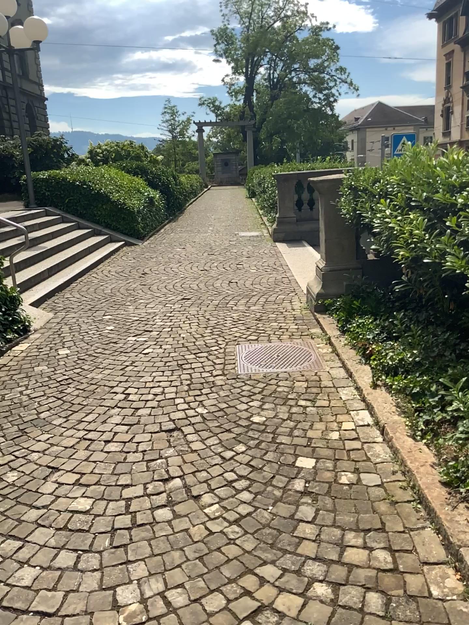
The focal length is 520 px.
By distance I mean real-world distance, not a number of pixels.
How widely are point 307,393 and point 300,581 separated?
5.72 feet

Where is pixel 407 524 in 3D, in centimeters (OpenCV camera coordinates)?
(75, 94, 222)

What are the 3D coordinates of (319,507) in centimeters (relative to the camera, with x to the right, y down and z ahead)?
(40, 93, 239)

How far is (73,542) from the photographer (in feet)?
7.32

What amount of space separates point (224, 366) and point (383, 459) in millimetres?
1761

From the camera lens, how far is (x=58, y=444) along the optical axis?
3061 millimetres

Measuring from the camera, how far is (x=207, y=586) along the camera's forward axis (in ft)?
6.45

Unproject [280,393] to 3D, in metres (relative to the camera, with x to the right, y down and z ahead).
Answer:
(0.33, 0.62, 3.66)

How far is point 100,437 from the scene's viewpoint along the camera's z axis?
3133 millimetres

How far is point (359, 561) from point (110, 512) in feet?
3.72

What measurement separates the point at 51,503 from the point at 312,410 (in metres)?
1.67

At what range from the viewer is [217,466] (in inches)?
109

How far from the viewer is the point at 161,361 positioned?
14.6ft

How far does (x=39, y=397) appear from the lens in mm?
3762

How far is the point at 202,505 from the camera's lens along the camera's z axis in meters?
2.44

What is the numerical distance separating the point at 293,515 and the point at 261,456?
54cm

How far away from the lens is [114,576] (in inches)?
79.9
